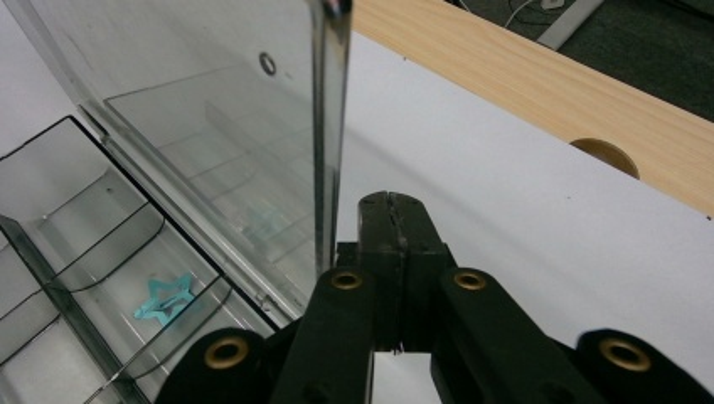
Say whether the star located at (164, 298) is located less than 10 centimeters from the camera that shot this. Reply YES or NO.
NO
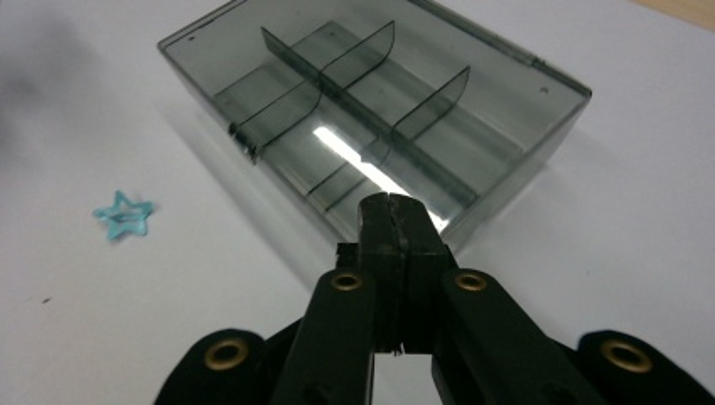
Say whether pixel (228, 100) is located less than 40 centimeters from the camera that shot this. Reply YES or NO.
YES
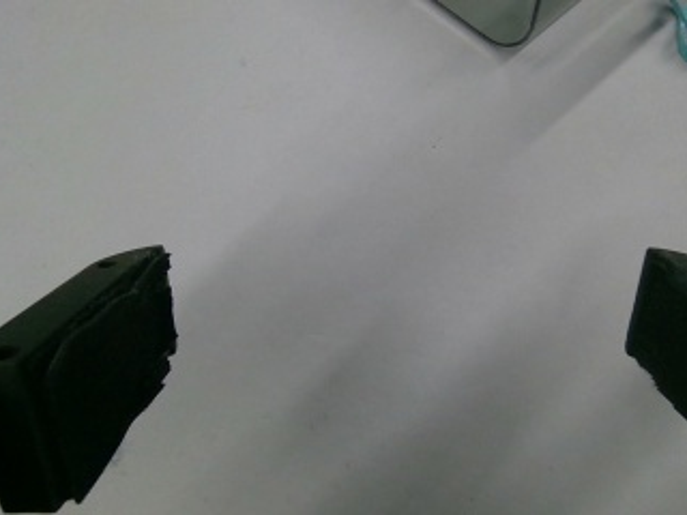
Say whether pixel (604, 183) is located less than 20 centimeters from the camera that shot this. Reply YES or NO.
YES
